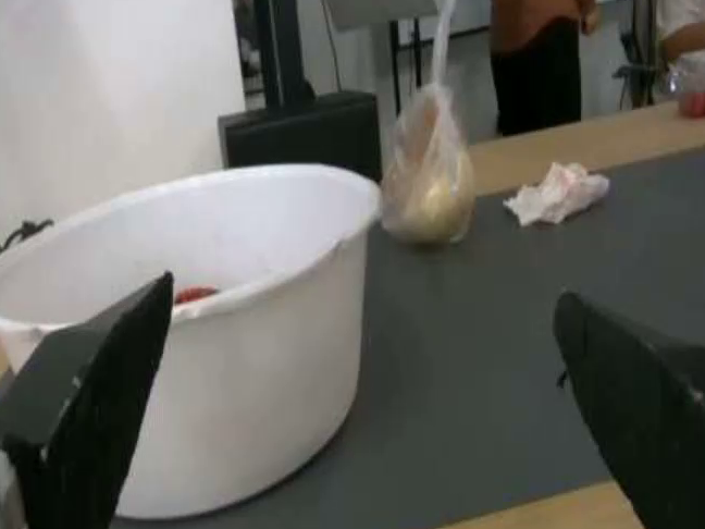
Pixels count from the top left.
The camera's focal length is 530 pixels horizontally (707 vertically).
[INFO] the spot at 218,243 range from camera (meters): 0.417
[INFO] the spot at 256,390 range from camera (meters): 0.244
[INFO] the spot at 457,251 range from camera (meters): 0.497
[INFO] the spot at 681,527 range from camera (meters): 0.089
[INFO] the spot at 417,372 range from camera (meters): 0.344
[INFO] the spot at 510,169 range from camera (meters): 0.720
